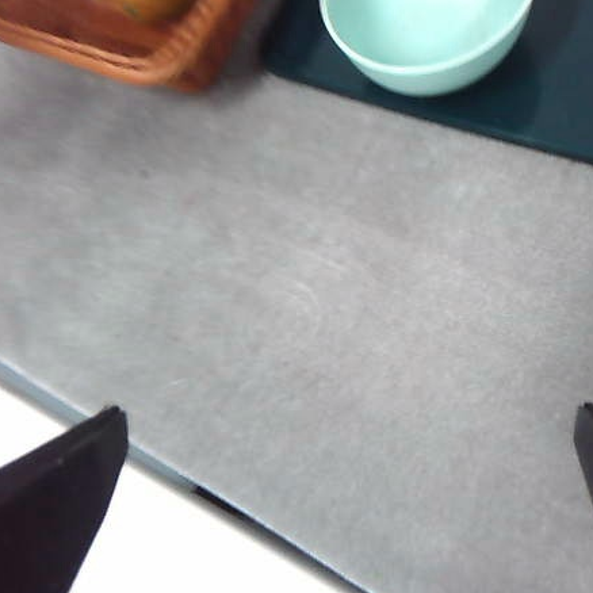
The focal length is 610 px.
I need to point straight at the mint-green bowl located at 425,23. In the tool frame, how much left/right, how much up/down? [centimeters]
4.7 cm to the right and 8.2 cm up
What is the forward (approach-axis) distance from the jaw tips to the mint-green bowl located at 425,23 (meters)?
0.316 m
